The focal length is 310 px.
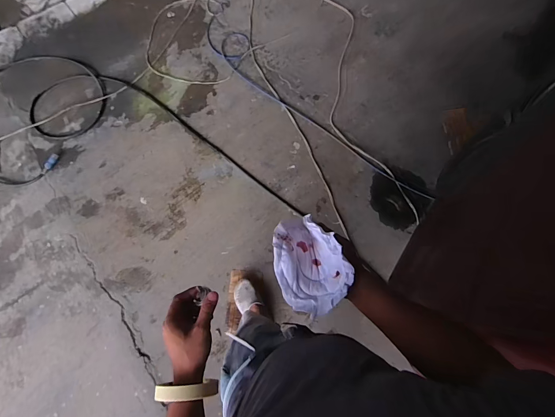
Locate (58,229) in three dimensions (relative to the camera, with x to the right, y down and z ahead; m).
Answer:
(-1.100, 0.105, 1.547)

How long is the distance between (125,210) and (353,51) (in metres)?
1.615

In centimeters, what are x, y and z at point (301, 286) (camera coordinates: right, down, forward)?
(4.2, 13.6, 53.5)

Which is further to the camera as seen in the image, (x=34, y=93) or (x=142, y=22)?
(x=142, y=22)

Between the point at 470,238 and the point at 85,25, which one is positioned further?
the point at 85,25

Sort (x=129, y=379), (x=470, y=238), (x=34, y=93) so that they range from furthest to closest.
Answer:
1. (x=34, y=93)
2. (x=129, y=379)
3. (x=470, y=238)

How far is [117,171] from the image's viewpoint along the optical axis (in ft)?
5.295

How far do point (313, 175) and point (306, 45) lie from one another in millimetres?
859

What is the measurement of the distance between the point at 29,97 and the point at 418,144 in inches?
87.62

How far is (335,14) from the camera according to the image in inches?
77.36

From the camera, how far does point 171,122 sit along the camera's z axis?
170.5cm

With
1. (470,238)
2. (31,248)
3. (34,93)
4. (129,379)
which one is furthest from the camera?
(34,93)

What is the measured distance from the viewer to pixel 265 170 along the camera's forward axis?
5.447 ft

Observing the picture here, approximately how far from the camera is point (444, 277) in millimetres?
792

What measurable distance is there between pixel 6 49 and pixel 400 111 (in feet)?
7.744

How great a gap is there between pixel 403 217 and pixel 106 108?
5.717 ft

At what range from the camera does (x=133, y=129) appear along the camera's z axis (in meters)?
1.679

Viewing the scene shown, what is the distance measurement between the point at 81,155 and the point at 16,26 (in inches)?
40.59

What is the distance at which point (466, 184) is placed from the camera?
1.012 m

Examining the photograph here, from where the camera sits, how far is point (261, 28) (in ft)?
6.353

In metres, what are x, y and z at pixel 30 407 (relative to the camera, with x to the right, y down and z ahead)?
(-1.174, 0.948, 1.468)

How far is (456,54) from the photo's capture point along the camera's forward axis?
1847 mm

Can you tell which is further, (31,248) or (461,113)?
(461,113)
